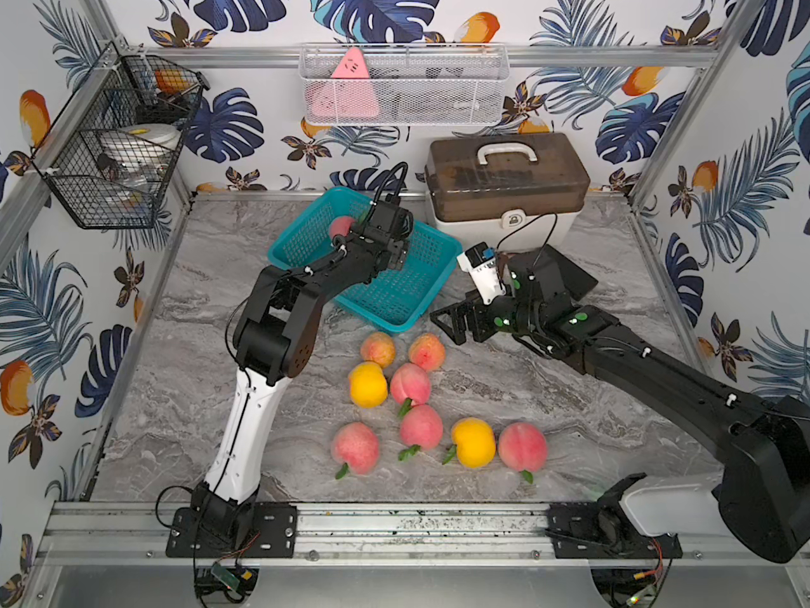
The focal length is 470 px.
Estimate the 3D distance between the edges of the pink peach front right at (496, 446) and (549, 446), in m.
0.086
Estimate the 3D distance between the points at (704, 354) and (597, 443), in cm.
36.5
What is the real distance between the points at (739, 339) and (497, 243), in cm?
55.5
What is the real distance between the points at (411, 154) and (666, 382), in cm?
81.4
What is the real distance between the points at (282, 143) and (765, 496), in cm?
105.9
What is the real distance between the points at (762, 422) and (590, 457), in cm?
43.5
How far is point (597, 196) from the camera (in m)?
1.278
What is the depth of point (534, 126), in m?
1.115
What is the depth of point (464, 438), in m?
0.803
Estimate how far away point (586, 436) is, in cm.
85.9
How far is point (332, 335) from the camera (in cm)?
98.5
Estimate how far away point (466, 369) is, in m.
0.943
